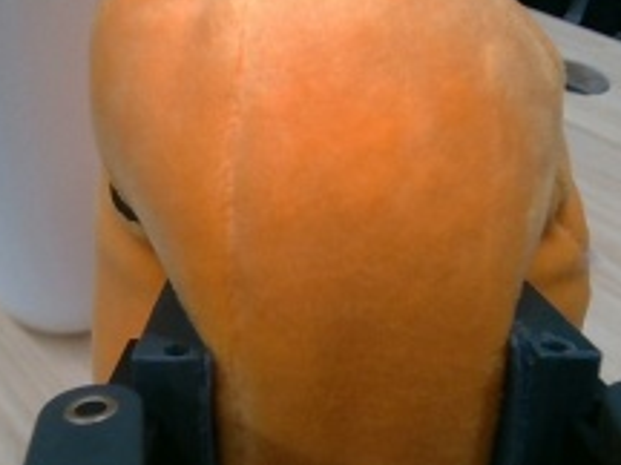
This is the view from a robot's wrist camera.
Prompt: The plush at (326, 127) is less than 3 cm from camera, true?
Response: no

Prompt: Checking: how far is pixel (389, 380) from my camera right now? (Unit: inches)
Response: Roughly 2.9 in.

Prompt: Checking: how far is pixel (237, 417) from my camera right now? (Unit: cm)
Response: 7.4 cm, roughly.

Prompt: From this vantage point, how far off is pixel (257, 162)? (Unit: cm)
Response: About 6.9 cm.

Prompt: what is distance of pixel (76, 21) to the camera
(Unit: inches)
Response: That's 5.6 in.

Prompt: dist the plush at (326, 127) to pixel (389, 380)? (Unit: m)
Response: Approximately 0.030 m.

